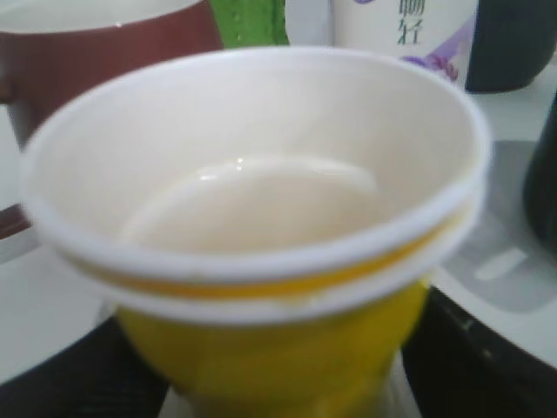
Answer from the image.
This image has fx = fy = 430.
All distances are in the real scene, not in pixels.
d(pixel (x=37, y=14), pixel (x=535, y=290))	209 mm
d(pixel (x=501, y=230), pixel (x=466, y=319))	86 mm
d(pixel (x=512, y=146), pixel (x=443, y=333))	156 mm
pixel (x=466, y=319) observed depth	93 mm
sensor-to-pixel (x=501, y=230) distance	165 mm
pixel (x=443, y=333) depth	92 mm
distance camera to pixel (x=512, y=146)	214 mm
